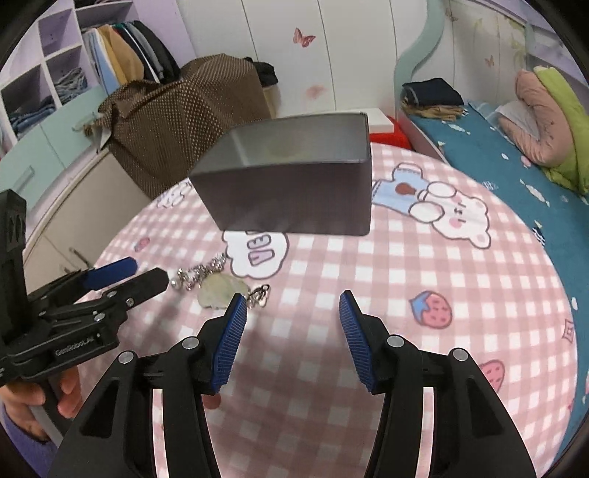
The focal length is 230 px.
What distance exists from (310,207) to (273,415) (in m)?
0.142

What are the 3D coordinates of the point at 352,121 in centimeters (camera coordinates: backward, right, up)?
(-17.1, 5.4, 10.6)

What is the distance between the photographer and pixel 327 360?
123 millimetres

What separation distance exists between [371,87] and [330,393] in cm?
145.1

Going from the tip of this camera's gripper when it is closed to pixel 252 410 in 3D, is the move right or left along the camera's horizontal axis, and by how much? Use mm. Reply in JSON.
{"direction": "left", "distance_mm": 24}

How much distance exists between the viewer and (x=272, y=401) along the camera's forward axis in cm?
11.2

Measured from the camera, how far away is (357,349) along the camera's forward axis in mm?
86

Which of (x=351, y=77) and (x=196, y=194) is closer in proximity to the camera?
(x=196, y=194)

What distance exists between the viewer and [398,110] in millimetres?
1086

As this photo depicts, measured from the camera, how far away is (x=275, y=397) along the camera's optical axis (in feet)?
0.373

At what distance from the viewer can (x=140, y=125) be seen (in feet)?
1.930

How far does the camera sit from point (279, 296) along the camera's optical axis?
0.519ft

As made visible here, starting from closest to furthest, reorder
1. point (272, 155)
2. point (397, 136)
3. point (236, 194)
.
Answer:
point (272, 155), point (236, 194), point (397, 136)

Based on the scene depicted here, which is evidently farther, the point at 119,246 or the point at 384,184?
the point at 119,246

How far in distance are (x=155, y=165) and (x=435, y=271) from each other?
36.36 inches

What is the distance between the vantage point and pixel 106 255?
0.248 meters

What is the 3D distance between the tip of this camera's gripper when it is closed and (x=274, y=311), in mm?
27

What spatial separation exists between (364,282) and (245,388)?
10.6cm

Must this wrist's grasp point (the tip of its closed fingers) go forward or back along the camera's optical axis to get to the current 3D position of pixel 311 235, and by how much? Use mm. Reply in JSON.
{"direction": "forward", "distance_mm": 58}

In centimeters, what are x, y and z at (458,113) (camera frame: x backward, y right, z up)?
(-81.3, 90.1, 70.7)

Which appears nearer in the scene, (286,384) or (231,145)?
(286,384)

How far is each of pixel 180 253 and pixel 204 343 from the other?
156 millimetres

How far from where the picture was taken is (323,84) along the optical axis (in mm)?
1074

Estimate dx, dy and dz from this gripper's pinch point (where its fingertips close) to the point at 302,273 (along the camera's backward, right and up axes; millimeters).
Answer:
(-37, 8, 16)

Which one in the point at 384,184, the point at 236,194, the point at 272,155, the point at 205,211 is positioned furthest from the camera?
the point at 205,211

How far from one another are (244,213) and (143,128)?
2.411 feet

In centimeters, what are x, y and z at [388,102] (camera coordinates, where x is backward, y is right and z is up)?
(-109.8, 59.7, 87.0)
